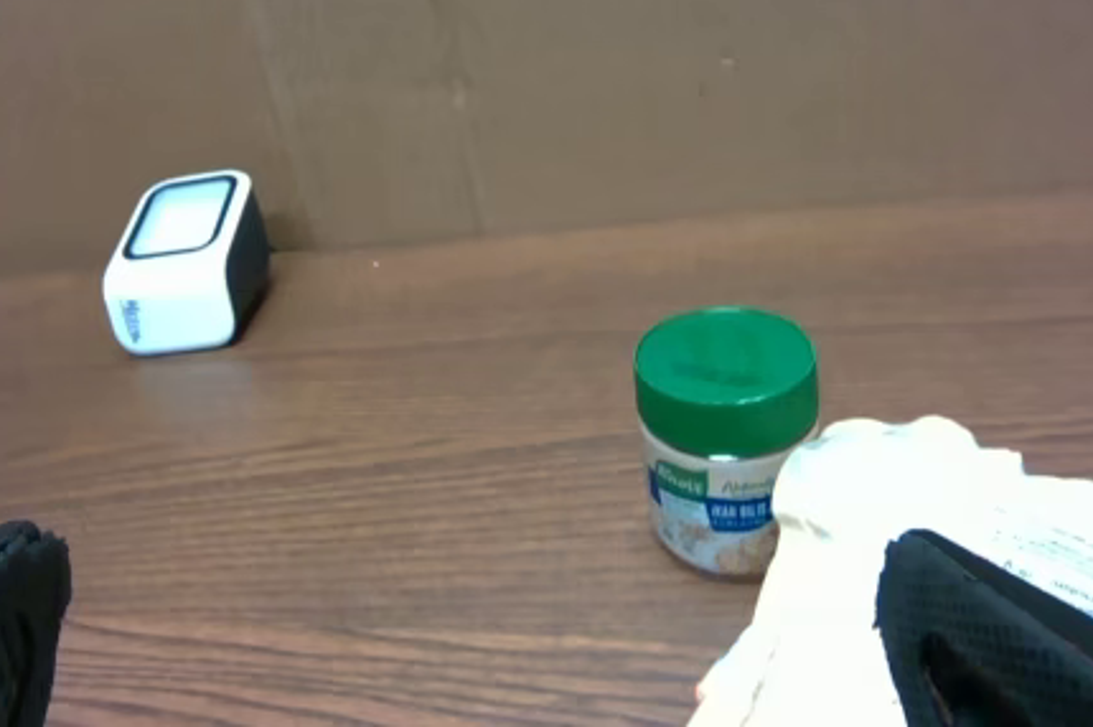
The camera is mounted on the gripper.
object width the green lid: 6.1cm
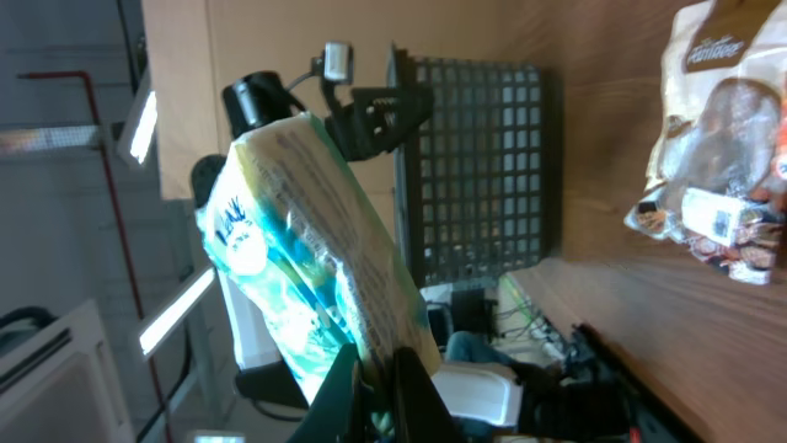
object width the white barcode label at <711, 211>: 4.7cm
